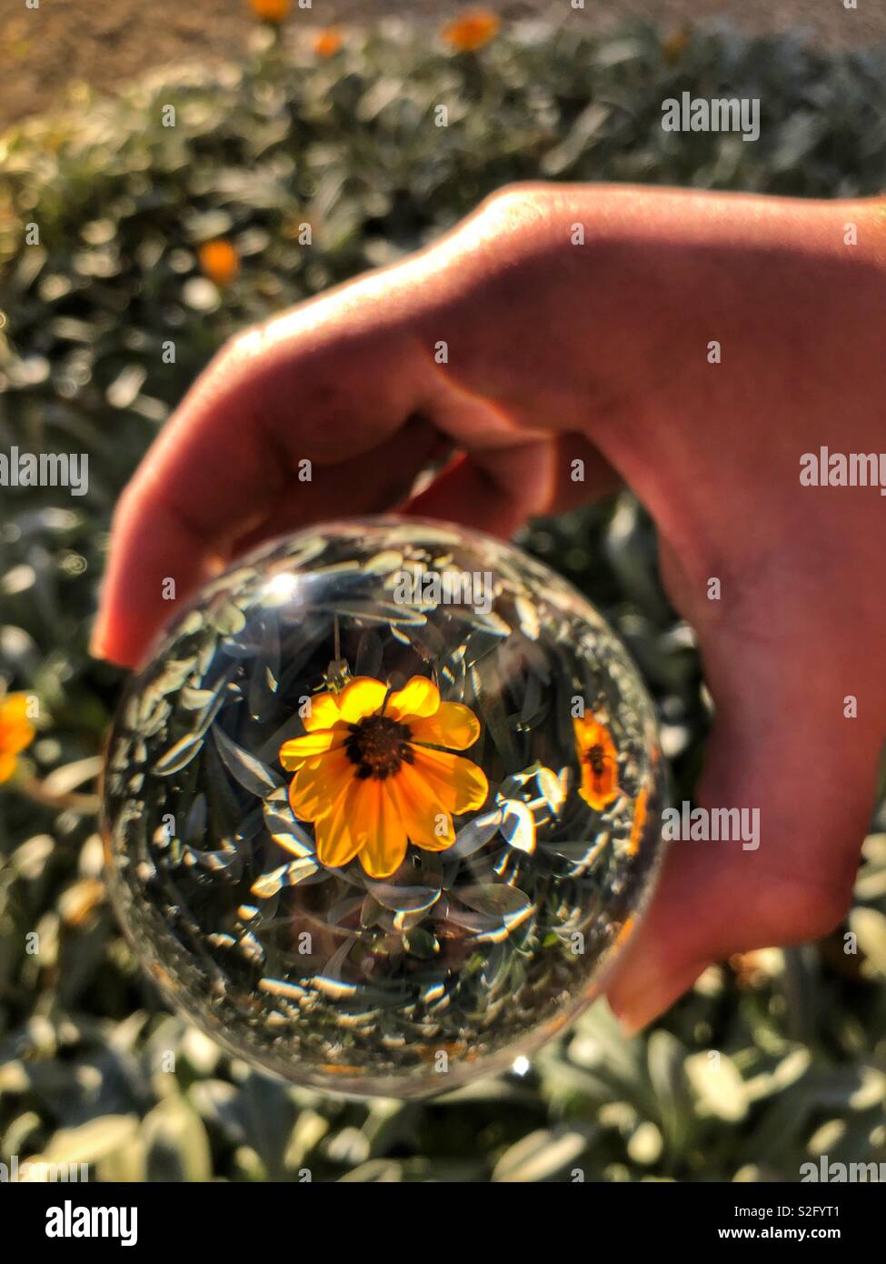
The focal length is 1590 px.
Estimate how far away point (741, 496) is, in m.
0.253
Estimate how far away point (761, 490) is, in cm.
25.2
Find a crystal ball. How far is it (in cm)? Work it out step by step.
Pixel: (381, 807)
Opposite edges: (280, 1069), (487, 538)
Size in pixels = √((487 − 280)² + (1069 − 538)²) = 570 px
Physical size ≈ 7.9 cm
Depth = focal length × physical size ÷ size in pixels = 1590 × 7.9 ÷ 570 = 22.0 cm
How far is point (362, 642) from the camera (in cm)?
22.0
